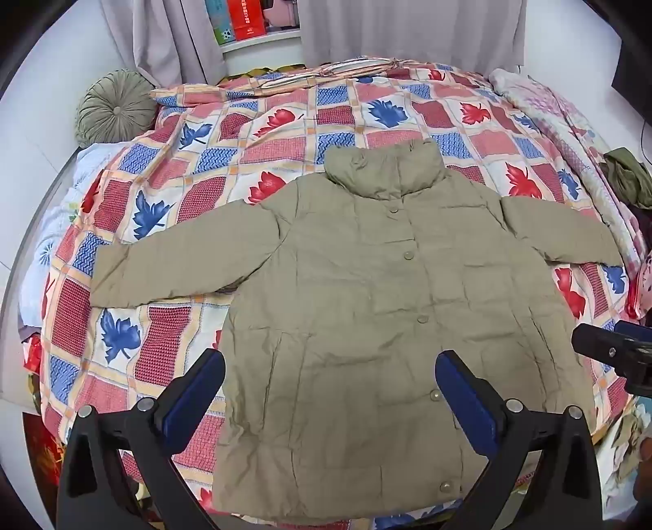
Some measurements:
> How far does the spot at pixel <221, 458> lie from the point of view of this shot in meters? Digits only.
0.238
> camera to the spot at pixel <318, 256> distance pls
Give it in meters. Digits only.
0.375
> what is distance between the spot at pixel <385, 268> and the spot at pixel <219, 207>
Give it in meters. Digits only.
0.314
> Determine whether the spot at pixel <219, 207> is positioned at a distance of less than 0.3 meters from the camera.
nope
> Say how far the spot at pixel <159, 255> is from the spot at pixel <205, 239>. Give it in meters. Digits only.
0.112
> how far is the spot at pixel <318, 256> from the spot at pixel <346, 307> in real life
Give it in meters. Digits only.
0.091
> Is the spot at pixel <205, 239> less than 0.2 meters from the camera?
nope
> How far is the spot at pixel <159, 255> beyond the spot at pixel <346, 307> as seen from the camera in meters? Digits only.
0.067
